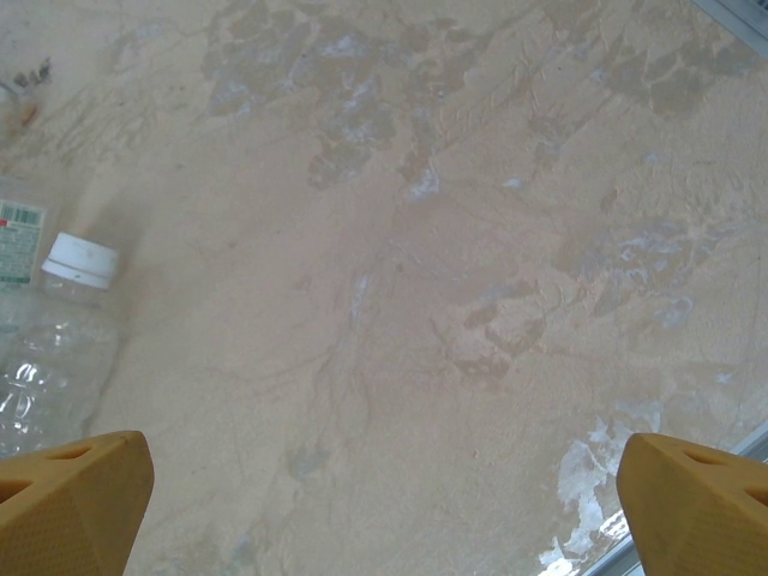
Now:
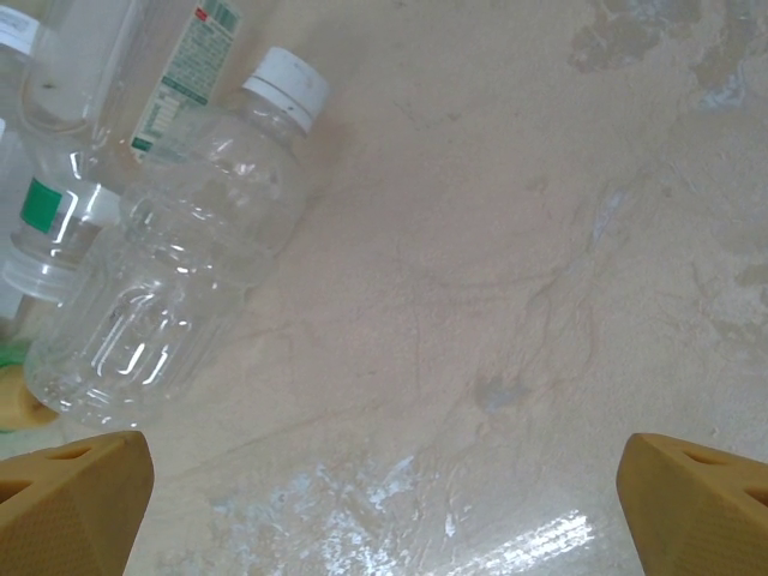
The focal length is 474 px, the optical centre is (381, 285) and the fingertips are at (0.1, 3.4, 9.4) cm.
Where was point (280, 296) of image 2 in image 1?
[123, 419]
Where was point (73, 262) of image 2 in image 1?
out of view
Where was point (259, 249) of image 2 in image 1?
[88, 385]
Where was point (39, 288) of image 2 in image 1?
out of view
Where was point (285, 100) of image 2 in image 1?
[71, 271]
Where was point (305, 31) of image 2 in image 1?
[108, 201]
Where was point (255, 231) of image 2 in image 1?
[80, 372]
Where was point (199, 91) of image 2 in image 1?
[18, 274]
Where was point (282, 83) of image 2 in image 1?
[67, 259]
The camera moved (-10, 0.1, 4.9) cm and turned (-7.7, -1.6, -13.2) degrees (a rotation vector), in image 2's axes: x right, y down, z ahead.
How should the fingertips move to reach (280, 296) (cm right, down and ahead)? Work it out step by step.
In image 1: (123, 419)
Lens distortion: small
With the camera's turn undone = (123, 419) rotated by (7.7, 1.6, 13.2) degrees = (129, 293)
Shift in x = 129 - 280 = -151 px
Pixels from centre = 129 - 381 = -252 px
Depth = (focal length · move right - pixels from centre · move ahead) / shift = (474 · (-10) - (-252) · 4.9) / (-151) = (-4740 - (-1234.8)) / (-151) = -3505.2 / (-151) = 23.2 cm
Right of the camera = (x - centre x) · depth / focal length = (280 - 381) · 23.2 / 474 = -4.9 cm
Down from the camera = (y - centre y) · depth / focal length = (296 - 285) · 23.2 / 474 = 0.5 cm
From the fingertips = (right, down, depth) - fingertips = (-4.9, 0.5, 23.2) - (0.1, 3.4, 9.4) = (-5.0, -2.9, 13.8) cm
Between the fingers? no
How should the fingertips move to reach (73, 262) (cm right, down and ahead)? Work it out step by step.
In image 1: out of view, so can't triangulate
Depth ≈ 20.4 cm
Right of the camera = (x - centre x) · depth / focal length = (73 - 381) · 20.4 / 474 = -13.3 cm
Down from the camera = (y - centre y) · depth / focal length = (262 - 285) · 20.4 / 474 = -1.0 cm
From the fingertips = (right, down, depth) - fingertips = (-13.3, -1.0, 20.4) - (0.1, 3.4, 9.4) = (-13.4, -4.4, 11.0) cm
Between the fingers? no
